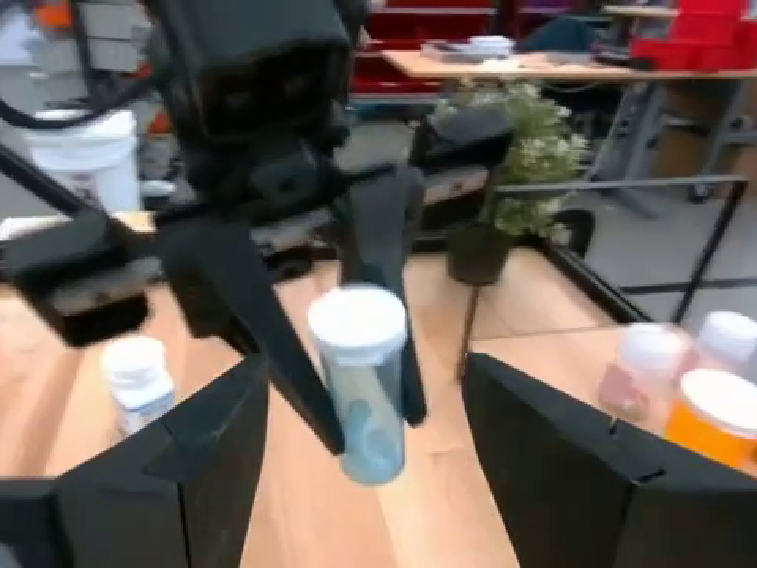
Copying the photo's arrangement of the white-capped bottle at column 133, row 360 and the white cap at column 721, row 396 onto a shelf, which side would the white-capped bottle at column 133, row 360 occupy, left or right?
Left.

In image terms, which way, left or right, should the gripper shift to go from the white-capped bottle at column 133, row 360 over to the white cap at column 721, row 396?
Right.

